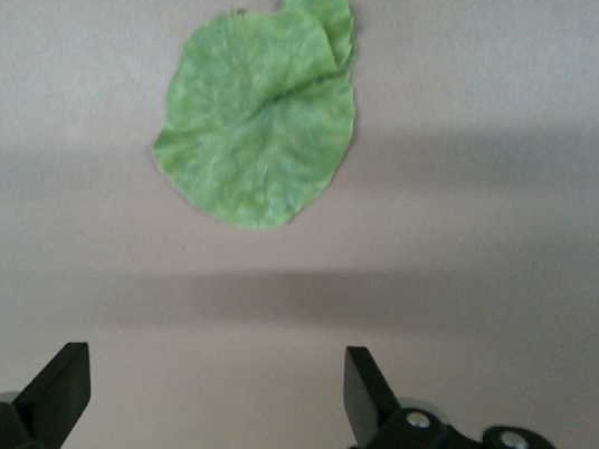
Depth-wise, along the approach, the wrinkled green lettuce leaf @ (253, 142) lies in front of the fingers by eight centimetres.
With respect to the fingers, the wrinkled green lettuce leaf @ (253, 142) is located on the right.
In this camera frame, the fingers aim at the wrinkled green lettuce leaf @ (253, 142) once they move up.
